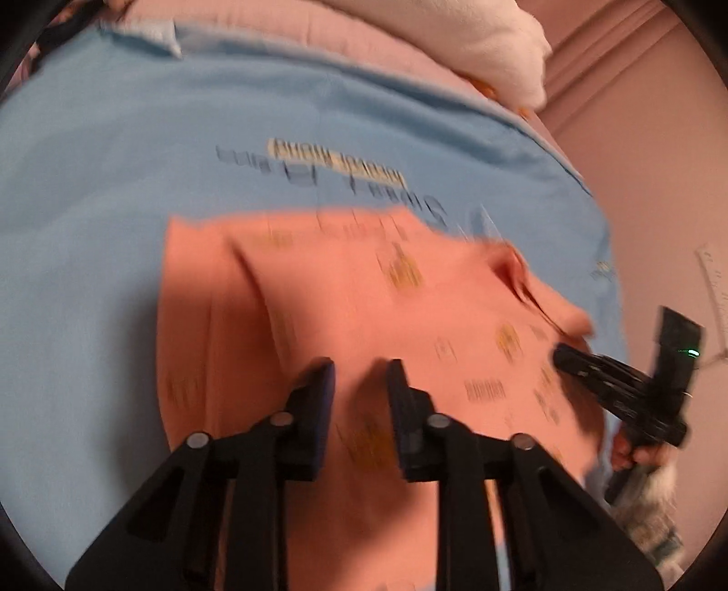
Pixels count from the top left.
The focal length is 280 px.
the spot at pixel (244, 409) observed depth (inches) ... 3.7
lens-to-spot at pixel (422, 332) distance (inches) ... 5.7
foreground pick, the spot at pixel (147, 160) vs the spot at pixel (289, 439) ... spot at pixel (289, 439)
